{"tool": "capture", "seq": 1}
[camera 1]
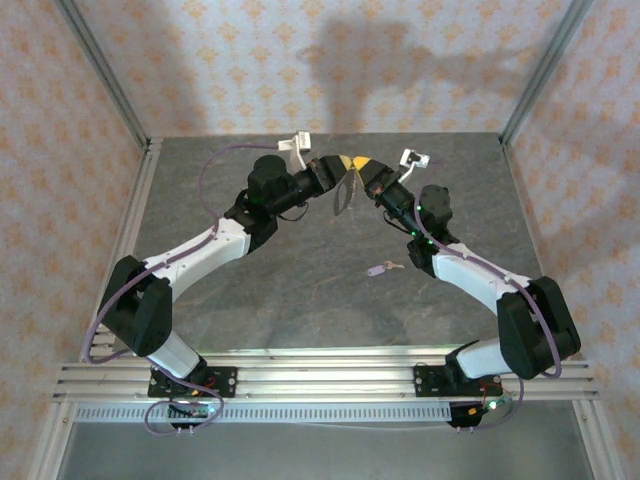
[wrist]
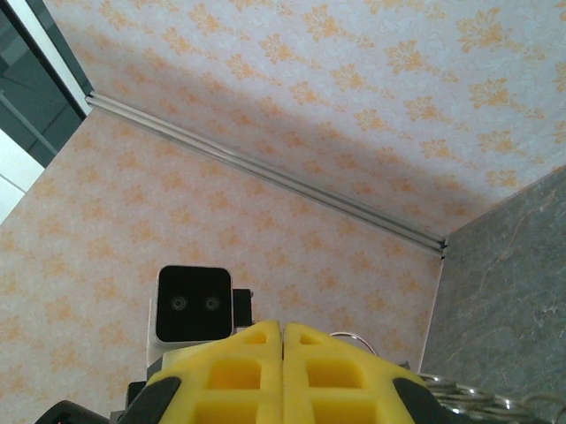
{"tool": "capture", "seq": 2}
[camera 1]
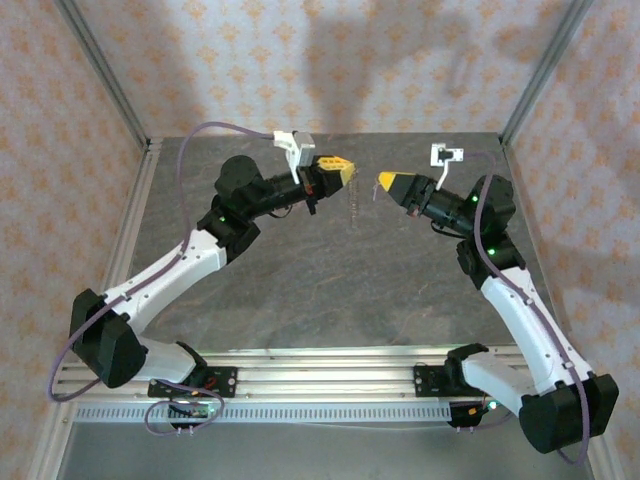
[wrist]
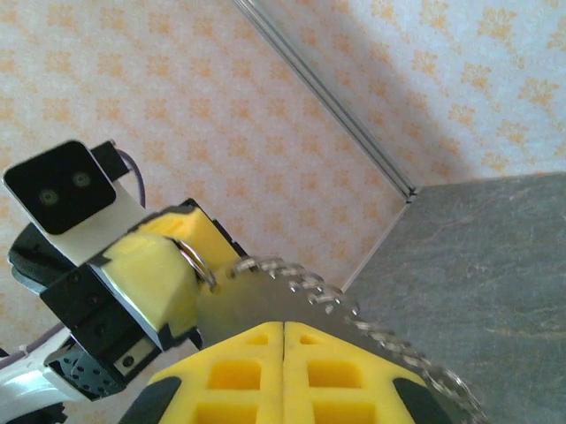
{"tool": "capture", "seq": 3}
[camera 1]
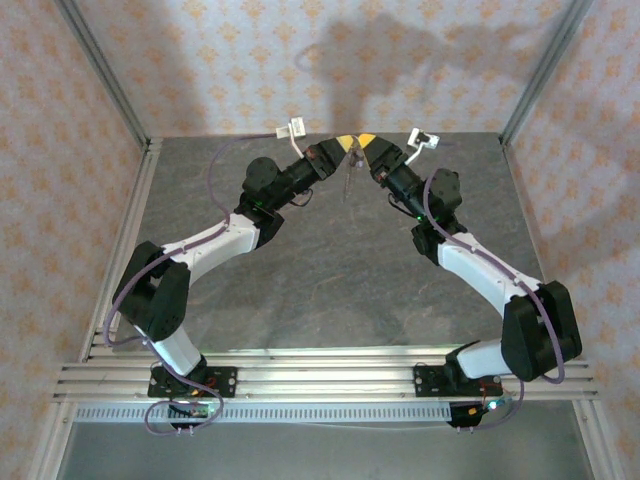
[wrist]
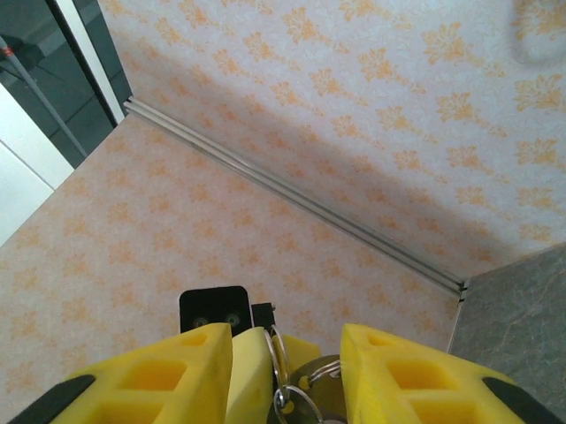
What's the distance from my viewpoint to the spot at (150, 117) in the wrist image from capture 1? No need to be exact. 86cm from the camera.
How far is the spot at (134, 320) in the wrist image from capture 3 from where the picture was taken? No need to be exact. The camera is 72cm from the spot at (134, 320) in the wrist image from capture 3.
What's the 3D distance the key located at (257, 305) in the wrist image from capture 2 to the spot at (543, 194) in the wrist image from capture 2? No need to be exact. Best guess: 64cm.
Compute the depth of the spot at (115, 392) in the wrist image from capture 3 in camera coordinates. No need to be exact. Around 6cm.
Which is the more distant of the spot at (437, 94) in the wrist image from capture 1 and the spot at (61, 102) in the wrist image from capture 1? The spot at (61, 102) in the wrist image from capture 1 is further away.
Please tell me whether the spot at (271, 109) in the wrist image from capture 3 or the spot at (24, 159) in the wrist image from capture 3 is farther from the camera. That would be the spot at (24, 159) in the wrist image from capture 3.
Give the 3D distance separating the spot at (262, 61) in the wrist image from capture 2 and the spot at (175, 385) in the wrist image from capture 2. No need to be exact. It comes to 87cm.
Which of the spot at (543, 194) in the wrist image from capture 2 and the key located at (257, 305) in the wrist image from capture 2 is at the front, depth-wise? The key located at (257, 305) in the wrist image from capture 2 is the nearer one.
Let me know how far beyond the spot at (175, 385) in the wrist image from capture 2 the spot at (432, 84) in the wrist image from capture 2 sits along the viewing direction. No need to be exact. Depth difference is 59cm.
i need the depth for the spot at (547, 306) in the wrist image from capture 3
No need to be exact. Looks like 52cm.
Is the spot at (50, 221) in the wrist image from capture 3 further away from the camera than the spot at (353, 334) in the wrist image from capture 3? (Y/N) Y
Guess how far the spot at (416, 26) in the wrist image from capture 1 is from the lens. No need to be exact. It's about 42cm away.
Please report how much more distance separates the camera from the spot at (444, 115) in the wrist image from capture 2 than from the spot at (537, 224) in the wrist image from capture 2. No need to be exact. The gap is 14cm.
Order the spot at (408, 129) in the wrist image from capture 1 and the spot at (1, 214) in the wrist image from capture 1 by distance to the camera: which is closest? The spot at (408, 129) in the wrist image from capture 1 sits closer.
